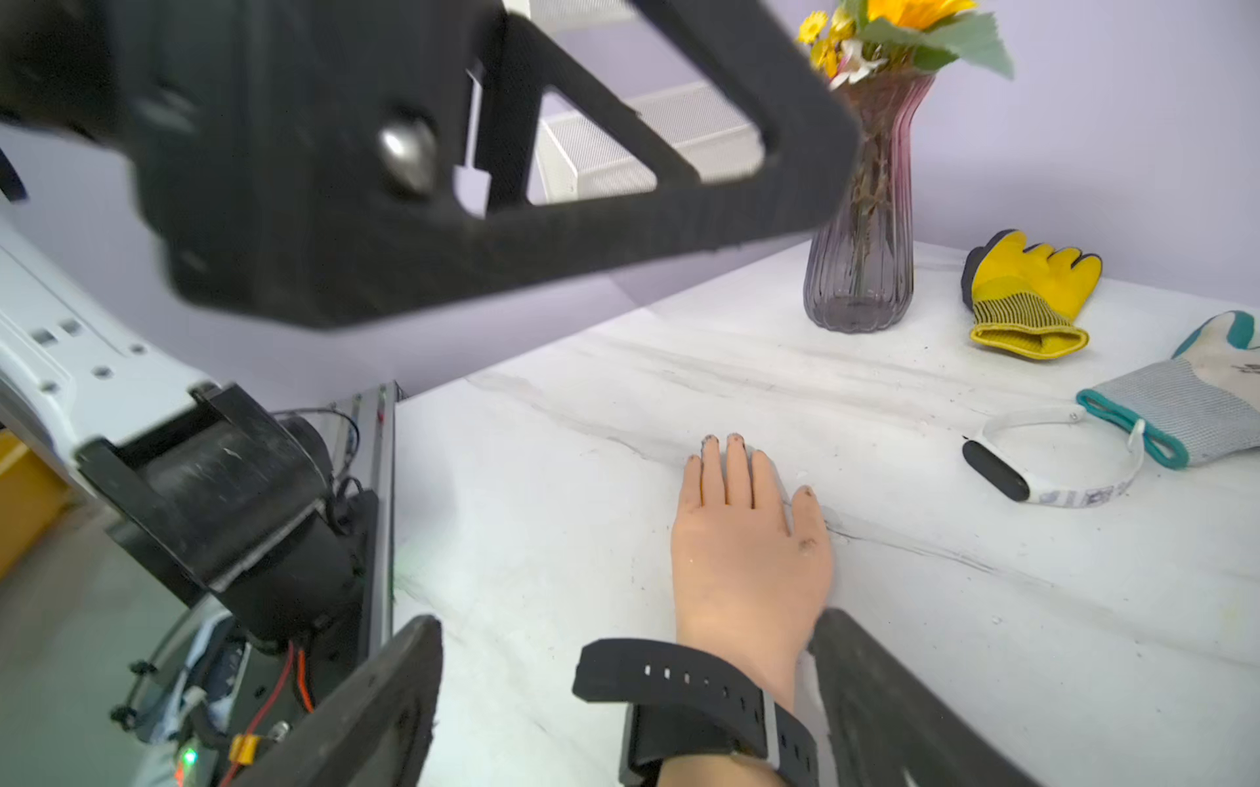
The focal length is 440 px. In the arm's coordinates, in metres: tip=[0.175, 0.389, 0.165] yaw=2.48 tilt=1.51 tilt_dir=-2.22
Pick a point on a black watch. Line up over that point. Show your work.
Black watch: at (697, 709)
Going straight down, the gripper lands at: (625, 635)
Error right in the picture ≈ 0.013 m
Error up in the picture ≈ 0.016 m, ignoring height (the point only appears below the landing spot because of the viewpoint)
Picture right, in the arm's axes = (cos(yaw), sin(yaw)) = (cos(2.48), sin(2.48)) = (-0.789, 0.614)
Picture up, in the arm's axes = (-sin(yaw), cos(yaw)) = (-0.614, -0.789)
Move = error right × picture right + error up × picture up = 0.013 × (-0.789, 0.614) + 0.016 × (-0.614, -0.789) = (-0.020, -0.005) m
Goal = tip + move = (0.175, 0.389) + (-0.020, -0.005) = (0.155, 0.384) m
Distance to move = √((-0.020)² + (-0.005)²) = 0.021 m
Already lined up (within 0.02 m)? 0.021 ≥ 0.02, so no
